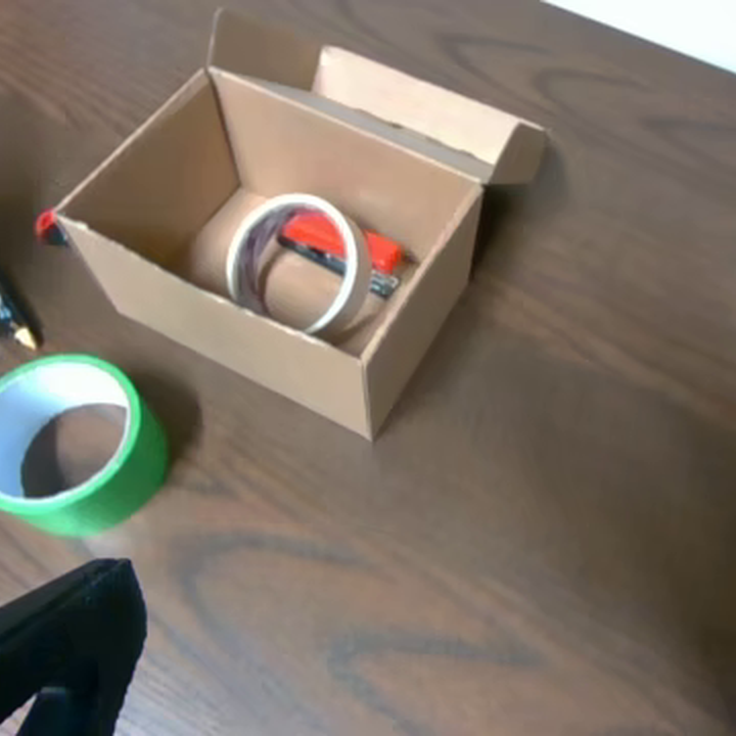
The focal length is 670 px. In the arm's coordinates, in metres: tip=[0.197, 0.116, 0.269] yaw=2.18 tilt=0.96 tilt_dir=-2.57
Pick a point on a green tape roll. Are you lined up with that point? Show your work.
Green tape roll: pixel (56, 385)
Going straight down, the gripper lands at: (420, 709)
Gap right in the picture: about -0.213 m
Gap up in the picture: about 0.157 m
Picture right, in the arm's axes = (cos(yaw), sin(yaw)) = (cos(2.18), sin(2.18)) = (-0.572, 0.820)
Picture up, in the arm's axes = (-sin(yaw), cos(yaw)) = (-0.820, -0.572)
Move = gap right * picture right + gap up * picture up = -0.213 * (-0.572, 0.820) + 0.157 * (-0.820, -0.572) = (-0.007, -0.264) m
Goal = tip + move = (0.197, 0.116) + (-0.007, -0.264) = (0.190, -0.148) m
Distance to move = sqrt((-0.007)^2 + (-0.264)^2) = 0.264 m
Lined up (within 0.02 m)? 0.264 >= 0.02, so no
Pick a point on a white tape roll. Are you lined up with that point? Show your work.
White tape roll: pixel (274, 213)
Going straight down, the gripper lands at: (420, 709)
Gap right in the picture: about -0.102 m
Gap up in the picture: about 0.271 m
Picture right, in the arm's axes = (cos(yaw), sin(yaw)) = (cos(2.18), sin(2.18)) = (-0.572, 0.820)
Picture up, in the arm's axes = (-sin(yaw), cos(yaw)) = (-0.820, -0.572)
Move = gap right * picture right + gap up * picture up = -0.102 * (-0.572, 0.820) + 0.271 * (-0.820, -0.572) = (-0.164, -0.239) m
Goal = tip + move = (0.197, 0.116) + (-0.164, -0.239) = (0.033, -0.123) m
Distance to move = sqrt((-0.164)^2 + (-0.239)^2) = 0.290 m
Lined up (within 0.02 m)? 0.290 >= 0.02, so no
